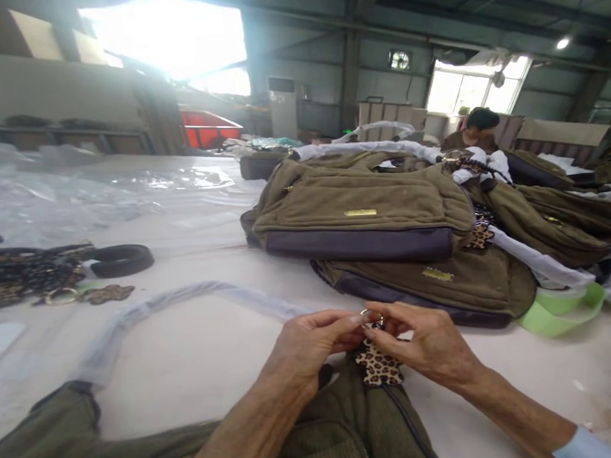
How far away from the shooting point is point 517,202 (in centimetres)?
40.9

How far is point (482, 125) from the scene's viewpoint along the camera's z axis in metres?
1.746

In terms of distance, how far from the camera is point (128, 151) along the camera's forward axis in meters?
2.243

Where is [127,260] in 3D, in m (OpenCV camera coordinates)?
(-0.299, 0.076, 0.566)

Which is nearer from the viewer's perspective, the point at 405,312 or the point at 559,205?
the point at 405,312

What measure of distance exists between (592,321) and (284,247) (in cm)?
49.7

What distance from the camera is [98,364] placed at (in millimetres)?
341

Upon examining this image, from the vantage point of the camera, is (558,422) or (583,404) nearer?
(558,422)

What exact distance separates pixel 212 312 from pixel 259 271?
0.141 metres

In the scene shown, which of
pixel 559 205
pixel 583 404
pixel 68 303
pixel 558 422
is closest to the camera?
pixel 558 422

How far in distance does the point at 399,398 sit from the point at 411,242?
221 millimetres

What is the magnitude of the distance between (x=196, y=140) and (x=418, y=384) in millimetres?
5638

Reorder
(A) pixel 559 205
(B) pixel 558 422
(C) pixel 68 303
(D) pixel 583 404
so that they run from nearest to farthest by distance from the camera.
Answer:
(B) pixel 558 422
(D) pixel 583 404
(A) pixel 559 205
(C) pixel 68 303

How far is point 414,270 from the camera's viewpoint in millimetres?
375

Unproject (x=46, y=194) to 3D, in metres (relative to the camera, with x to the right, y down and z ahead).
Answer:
(-0.603, -0.104, 0.843)

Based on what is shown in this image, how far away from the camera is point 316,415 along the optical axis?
24.0 cm

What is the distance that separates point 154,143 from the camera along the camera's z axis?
7.857 ft

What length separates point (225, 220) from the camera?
77.6 cm

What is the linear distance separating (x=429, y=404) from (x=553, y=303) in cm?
29.1

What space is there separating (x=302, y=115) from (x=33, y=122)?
5.311 meters

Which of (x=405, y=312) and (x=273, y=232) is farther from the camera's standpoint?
(x=273, y=232)

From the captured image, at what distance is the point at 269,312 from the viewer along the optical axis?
39.7cm

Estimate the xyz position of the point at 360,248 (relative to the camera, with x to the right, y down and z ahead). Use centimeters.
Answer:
(7.4, 3.5, 37.2)
